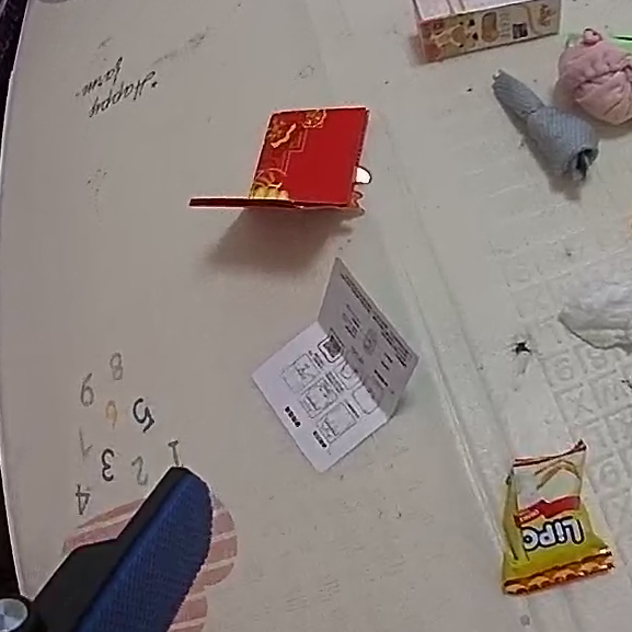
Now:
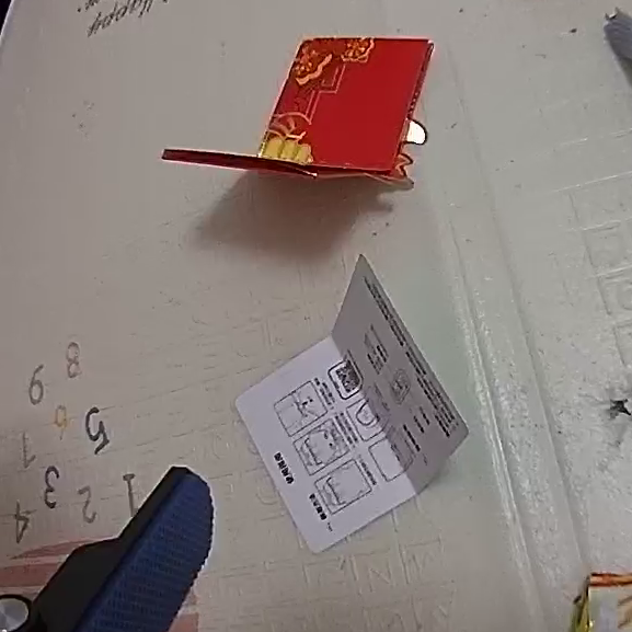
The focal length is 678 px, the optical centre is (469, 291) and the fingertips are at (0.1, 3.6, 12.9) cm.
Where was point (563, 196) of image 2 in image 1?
[470, 209]
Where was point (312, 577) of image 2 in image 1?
[320, 491]
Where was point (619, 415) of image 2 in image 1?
[522, 352]
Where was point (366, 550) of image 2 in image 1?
[356, 465]
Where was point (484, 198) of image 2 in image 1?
[415, 216]
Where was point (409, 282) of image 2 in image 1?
[370, 273]
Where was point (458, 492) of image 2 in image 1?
[417, 415]
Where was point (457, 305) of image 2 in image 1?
[401, 289]
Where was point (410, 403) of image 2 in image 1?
[378, 352]
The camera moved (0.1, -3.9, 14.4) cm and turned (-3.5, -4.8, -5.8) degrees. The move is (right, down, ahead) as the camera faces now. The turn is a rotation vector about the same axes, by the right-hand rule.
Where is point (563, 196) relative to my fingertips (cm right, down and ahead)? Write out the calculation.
Match in image 1: (470, 209)
Lens distortion: small
With the camera's turn undone = (470, 209) rotated by (3.5, 4.8, 5.8) degrees = (538, 170)
Disparity in y = 170 - 196 = -26 px
Pixels from centre = 170 - 291 = -121 px
Depth = (focal length * move down - pixels from centre * move ahead) / disparity = (678 * (-3.9) - (-121) * 14.4) / (-26) = (-2644.2 - (-1742.4)) / (-26) = -901.8 / (-26) = 34.7 cm
Right of the camera = (x - centre x) * depth / focal length = (563 - 469) * 34.7 / 678 = 4.8 cm
Down from the camera = (y - centre y) * depth / focal length = (196 - 291) * 34.7 / 678 = -4.9 cm
Offset = (right, down, depth) - fingertips = (4.8, -4.9, 34.7) - (0.1, 3.6, 12.9) = (4.7, -8.5, 21.8) cm
Between the fingers? no
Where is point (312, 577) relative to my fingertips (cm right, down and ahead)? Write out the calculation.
Match in image 1: (320, 491)
Lens distortion: too large to triangulate
Estimated depth ≈ 29.2 cm
Right of the camera ≈ -7.4 cm
Down from the camera ≈ 13.4 cm
Offset = (right, down, depth) - fingertips = (-7.4, 13.4, 29.2) - (0.1, 3.6, 12.9) = (-7.5, 9.8, 16.3) cm
Between the fingers? no
